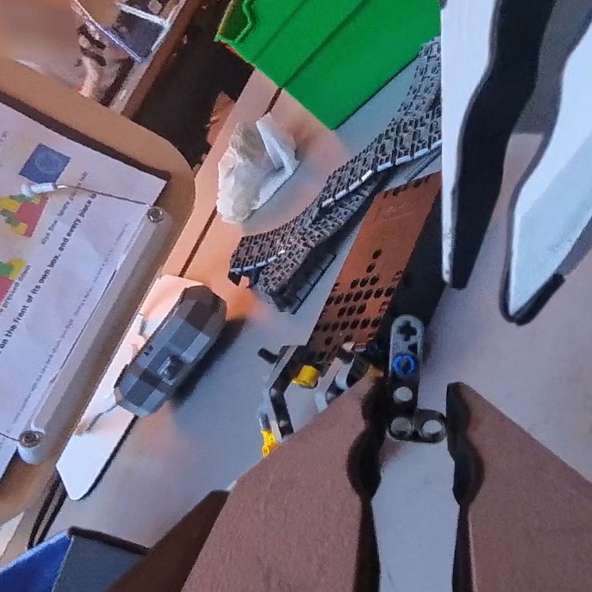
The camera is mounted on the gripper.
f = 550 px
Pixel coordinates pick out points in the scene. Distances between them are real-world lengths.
Operator: How far is it from the spot at (424,580) over to the spot at (539,431)? Reply in plain English.
Robot: approx 6.7 cm
Operator: How far is it from the spot at (497,237) over to the spot at (513,277)? Reply in plain English.
Robot: approx 13.6 cm
Operator: How far is it from the spot at (508,34) over to the spot at (144,281)? Reply in plain English.
Robot: approx 37.8 cm
Operator: How far into the scene is the spot at (513,277), counting from the camera? Reply in plain English.
Robot: It's roughly 12.7 cm from the lens.
